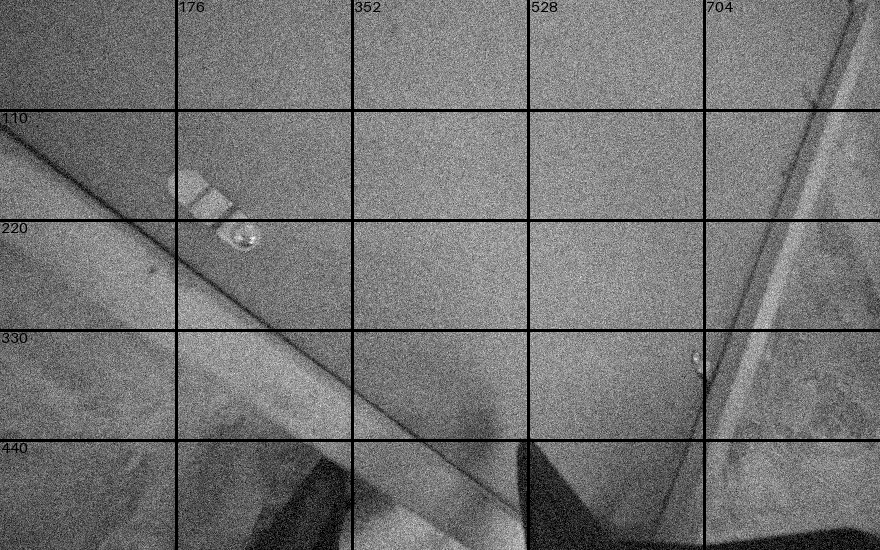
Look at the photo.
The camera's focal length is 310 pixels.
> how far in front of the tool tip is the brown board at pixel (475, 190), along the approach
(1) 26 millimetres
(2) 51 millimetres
2
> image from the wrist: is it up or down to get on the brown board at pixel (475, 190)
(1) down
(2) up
2
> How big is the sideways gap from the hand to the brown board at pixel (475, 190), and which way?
Right by 17 millimetres
